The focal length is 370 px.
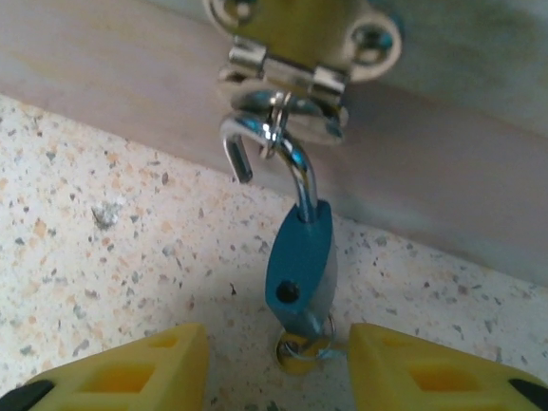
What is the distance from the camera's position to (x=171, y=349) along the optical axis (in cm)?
7.6

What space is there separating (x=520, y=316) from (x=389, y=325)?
4.3 centimetres

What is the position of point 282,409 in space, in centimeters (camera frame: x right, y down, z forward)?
(0.2, 5.5, 10.0)

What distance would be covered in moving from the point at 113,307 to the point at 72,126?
0.06 metres

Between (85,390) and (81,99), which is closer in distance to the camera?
(85,390)

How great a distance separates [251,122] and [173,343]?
0.166ft

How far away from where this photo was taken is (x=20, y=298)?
100 millimetres

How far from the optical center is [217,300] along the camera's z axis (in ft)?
0.35

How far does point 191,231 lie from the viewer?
0.11 metres

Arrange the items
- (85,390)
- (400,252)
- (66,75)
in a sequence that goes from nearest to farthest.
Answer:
(85,390) → (66,75) → (400,252)

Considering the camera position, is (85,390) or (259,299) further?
(259,299)

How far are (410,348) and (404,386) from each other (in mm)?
14

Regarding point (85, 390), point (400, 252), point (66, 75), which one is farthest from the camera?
point (400, 252)

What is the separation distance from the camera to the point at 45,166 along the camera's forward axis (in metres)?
0.11

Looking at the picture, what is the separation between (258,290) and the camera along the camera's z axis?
0.11 m

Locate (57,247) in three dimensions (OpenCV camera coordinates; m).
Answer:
(-0.062, 0.012, 0.105)

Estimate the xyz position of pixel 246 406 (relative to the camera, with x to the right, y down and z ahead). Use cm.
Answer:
(-0.7, 5.4, 9.9)

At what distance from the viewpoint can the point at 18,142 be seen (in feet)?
0.36

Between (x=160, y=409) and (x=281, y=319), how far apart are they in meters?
0.03

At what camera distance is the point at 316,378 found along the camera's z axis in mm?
103

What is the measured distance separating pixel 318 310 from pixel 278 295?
1.3cm

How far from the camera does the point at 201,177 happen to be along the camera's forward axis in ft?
0.38
